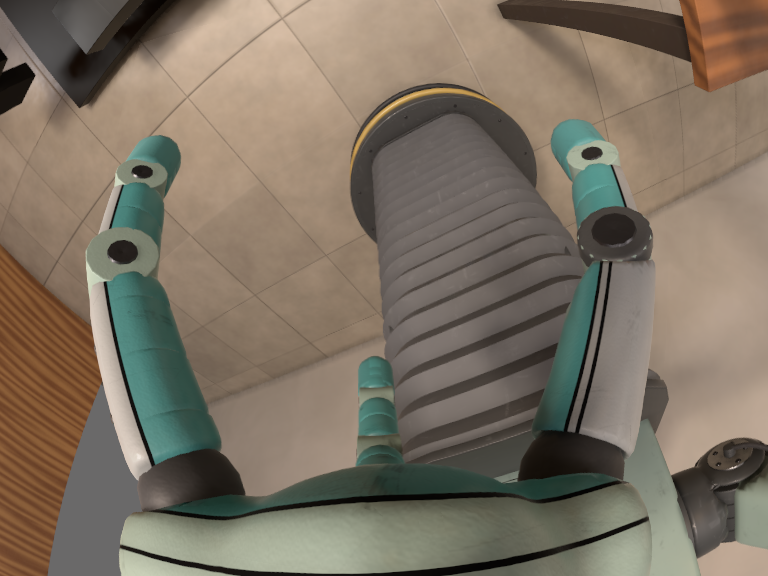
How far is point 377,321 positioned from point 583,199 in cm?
163.8

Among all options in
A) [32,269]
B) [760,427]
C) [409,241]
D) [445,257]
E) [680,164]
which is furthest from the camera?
[32,269]

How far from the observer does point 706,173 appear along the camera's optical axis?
116.8 cm

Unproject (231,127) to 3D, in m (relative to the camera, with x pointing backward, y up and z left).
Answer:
(-1.032, 0.526, 0.499)

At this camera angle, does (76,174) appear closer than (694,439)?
No

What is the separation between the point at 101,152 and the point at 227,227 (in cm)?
61.1

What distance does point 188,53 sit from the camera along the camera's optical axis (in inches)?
33.00

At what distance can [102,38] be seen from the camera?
562 mm

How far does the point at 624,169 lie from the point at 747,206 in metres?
0.699

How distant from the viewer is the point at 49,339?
1.349 m

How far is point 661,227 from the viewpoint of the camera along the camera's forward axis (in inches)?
49.35

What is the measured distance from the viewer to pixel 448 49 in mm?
908

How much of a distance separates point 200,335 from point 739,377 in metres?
2.339

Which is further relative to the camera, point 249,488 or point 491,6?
point 249,488

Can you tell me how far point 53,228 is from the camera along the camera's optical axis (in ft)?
3.878

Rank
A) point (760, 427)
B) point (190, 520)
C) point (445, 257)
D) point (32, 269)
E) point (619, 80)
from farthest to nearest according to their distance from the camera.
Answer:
point (32, 269), point (619, 80), point (760, 427), point (445, 257), point (190, 520)

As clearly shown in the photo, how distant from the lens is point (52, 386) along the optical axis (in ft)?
4.173

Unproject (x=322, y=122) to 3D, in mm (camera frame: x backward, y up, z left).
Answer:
(-1055, 525, 195)

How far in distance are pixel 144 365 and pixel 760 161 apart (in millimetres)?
2313

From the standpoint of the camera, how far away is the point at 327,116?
3.420ft

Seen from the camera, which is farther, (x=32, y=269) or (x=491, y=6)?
(x=32, y=269)

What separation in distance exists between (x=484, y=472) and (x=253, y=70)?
3.765 feet

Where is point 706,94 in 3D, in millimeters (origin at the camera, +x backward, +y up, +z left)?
(-913, 800, -1334)
